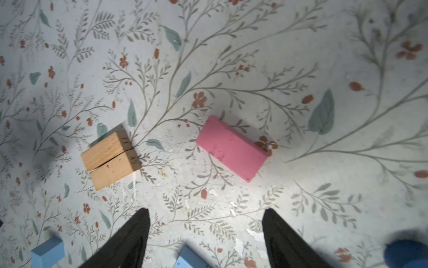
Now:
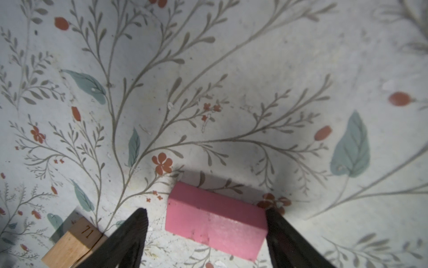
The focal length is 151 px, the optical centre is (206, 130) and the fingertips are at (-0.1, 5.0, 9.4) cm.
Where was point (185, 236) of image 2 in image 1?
[207, 150]
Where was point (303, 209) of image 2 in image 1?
[284, 153]
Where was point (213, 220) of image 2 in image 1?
[233, 140]
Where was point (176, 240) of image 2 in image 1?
[186, 163]
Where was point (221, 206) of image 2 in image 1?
[237, 134]
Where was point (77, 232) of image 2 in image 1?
[120, 136]
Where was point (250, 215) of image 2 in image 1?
[255, 145]
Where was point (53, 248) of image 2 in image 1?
[96, 145]
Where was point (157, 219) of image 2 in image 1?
[179, 142]
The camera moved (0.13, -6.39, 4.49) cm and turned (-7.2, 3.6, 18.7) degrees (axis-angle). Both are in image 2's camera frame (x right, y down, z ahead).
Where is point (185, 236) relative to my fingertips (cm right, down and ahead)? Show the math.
Same point in image 1: (207, 150)
Lens distortion: small
Corrected for the turn = (207, 150) rotated by (7.2, -3.6, -18.7) degrees = (201, 131)
Disparity in y = 131 - 236 = -105 px
Pixels from centre = 131 - 130 = 1 px
Depth = (focal length * move down - pixels from centre * move ahead) / disparity = (151 * (-6.39) - 1 * 4.49) / (-105) = (-964.89 - 4.49) / (-105) = -969.38 / (-105) = 9.2 cm
Right of the camera: about -1.3 cm
Down from the camera: about 6.1 cm
Offset = (right, down, depth) - fingertips = (-1.3, 6.1, 9.2) - (-0.1, 5.0, 9.4) = (-1.2, 1.1, -0.2) cm
Between the fingers? yes
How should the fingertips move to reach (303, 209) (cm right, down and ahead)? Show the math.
Same point in image 1: (284, 153)
Lens distortion: small
Corrected for the turn = (284, 153) rotated by (7.2, -3.6, -18.7) degrees = (273, 110)
Disparity in y = 110 - 209 = -99 px
Pixels from centre = 110 - 130 = -20 px
Depth = (focal length * move down - pixels from centre * move ahead) / disparity = (151 * (-6.39) - (-20) * 4.49) / (-99) = (-964.89 - (-89.8)) / (-99) = -875.09 / (-99) = 8.8 cm
Right of the camera: about 5.7 cm
Down from the camera: about 4.3 cm
Offset = (right, down, depth) - fingertips = (5.7, 4.3, 8.8) - (-0.1, 5.0, 9.4) = (5.8, -0.7, -0.6) cm
Between the fingers? no
